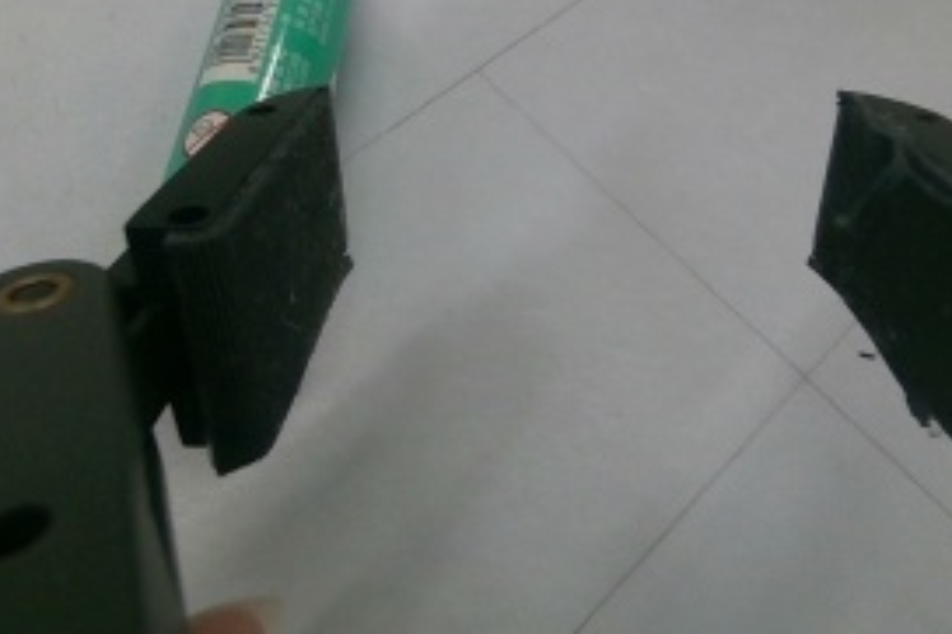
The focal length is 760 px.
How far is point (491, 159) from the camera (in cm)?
15.8
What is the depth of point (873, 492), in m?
0.132
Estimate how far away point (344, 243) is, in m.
0.119
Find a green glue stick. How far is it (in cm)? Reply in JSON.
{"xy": [278, 40], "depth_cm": 13.8}
